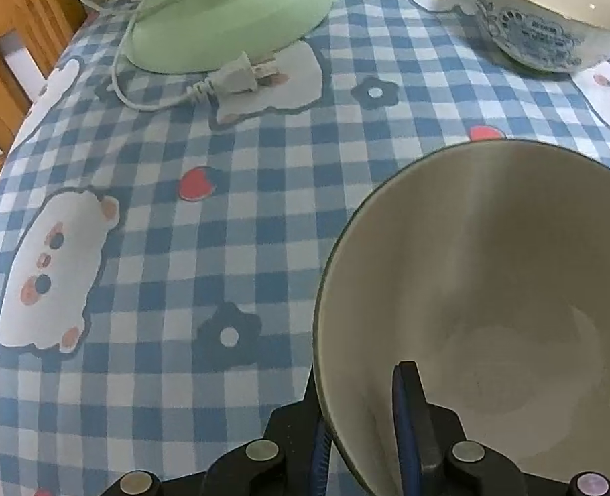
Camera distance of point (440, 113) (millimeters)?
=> 224
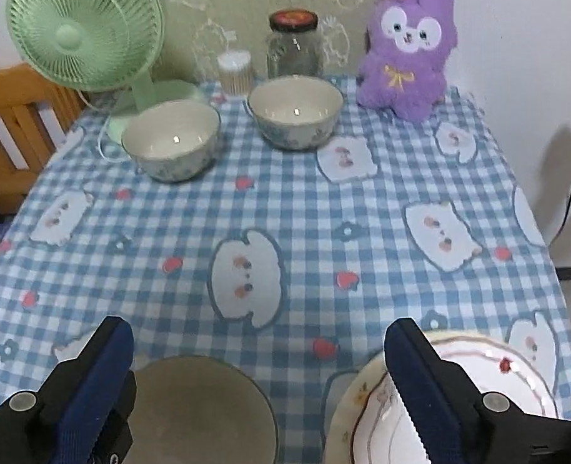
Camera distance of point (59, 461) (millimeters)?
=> 60
